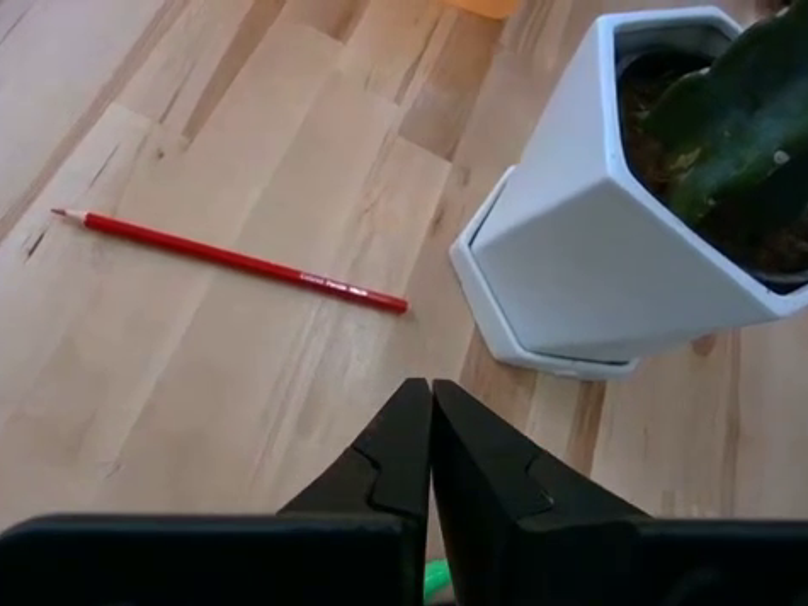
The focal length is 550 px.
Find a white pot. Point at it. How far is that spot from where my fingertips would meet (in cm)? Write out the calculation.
Where the fingertips would meet: pixel (439, 407), depth ~ 11.0 cm
White pot: pixel (597, 283), depth ~ 22.0 cm
Forward = object depth - fingertip depth = 22.0 - 11.0 = 11.0 cm
Right of the fingertips ~ 7.4 cm
Down from the fingertips ~ -3.0 cm
Straight-line distance = sqrt(forward**2 + right**2 + down**2) = sqrt(11.0**2 + 7.4**2 + (-3.0)**2) = 13.6 cm
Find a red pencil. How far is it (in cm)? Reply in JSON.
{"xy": [91, 220], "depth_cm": 25.3}
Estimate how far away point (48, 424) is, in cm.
22.3
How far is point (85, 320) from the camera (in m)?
0.241
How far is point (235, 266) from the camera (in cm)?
27.0
